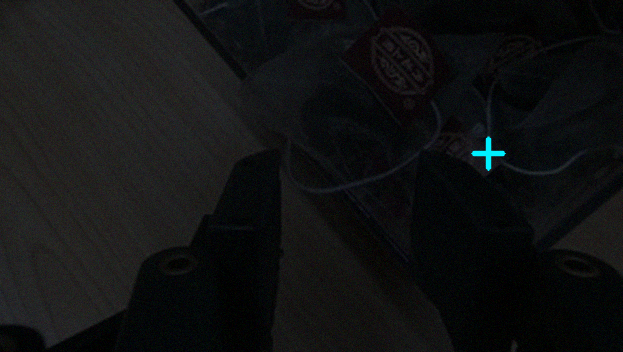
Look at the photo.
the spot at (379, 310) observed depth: 16.9 centimetres.
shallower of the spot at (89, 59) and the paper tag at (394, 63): The paper tag at (394, 63).
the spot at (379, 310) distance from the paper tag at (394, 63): 8.9 centimetres.
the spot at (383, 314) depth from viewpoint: 16.9 centimetres.
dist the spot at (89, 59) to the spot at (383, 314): 17.2 centimetres.
